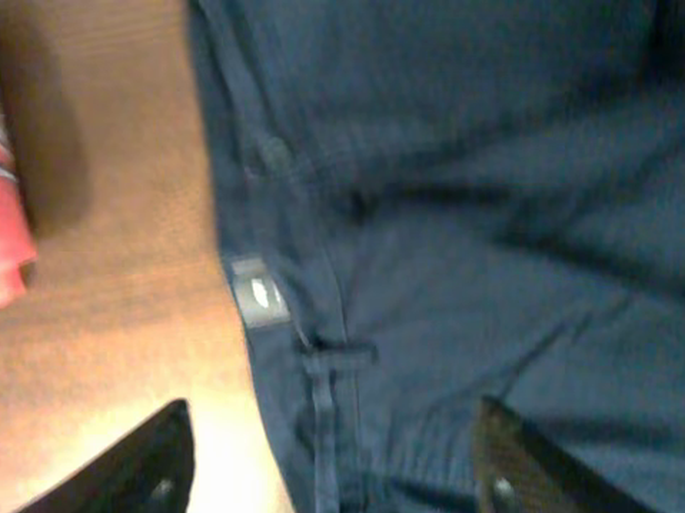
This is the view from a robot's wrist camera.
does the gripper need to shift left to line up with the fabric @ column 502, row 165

Nope

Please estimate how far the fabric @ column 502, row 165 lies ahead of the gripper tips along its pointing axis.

0.17 metres

